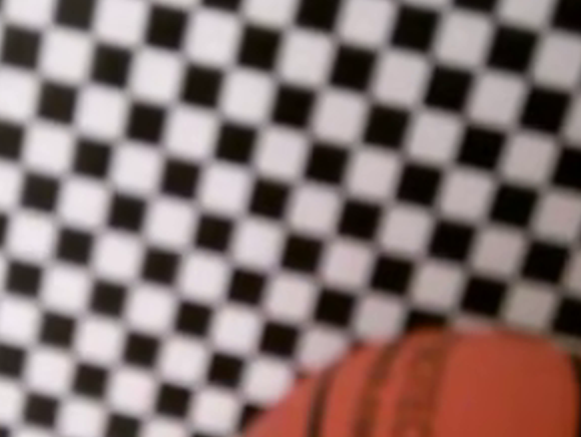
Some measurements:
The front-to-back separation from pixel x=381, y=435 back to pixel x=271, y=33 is 0.9 inches.
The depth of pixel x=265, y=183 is 3.9 inches.
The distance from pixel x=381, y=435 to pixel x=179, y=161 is 1.8 inches.
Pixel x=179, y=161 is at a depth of 3.8 inches.
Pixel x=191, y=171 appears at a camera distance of 3.8 inches.
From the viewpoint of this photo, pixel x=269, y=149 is 3.9 inches away.
